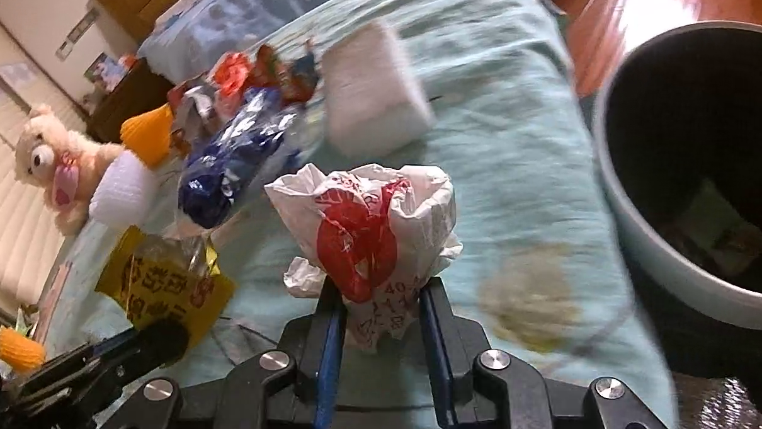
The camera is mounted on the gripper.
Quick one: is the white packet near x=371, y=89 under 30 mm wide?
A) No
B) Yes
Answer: A) No
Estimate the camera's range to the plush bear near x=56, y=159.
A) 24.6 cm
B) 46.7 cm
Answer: B) 46.7 cm
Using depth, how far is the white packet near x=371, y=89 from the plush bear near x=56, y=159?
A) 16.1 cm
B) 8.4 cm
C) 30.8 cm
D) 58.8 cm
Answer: D) 58.8 cm
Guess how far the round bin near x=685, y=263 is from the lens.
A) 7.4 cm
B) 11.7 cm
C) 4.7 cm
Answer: B) 11.7 cm
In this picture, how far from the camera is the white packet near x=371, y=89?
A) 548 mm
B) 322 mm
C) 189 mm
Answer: C) 189 mm
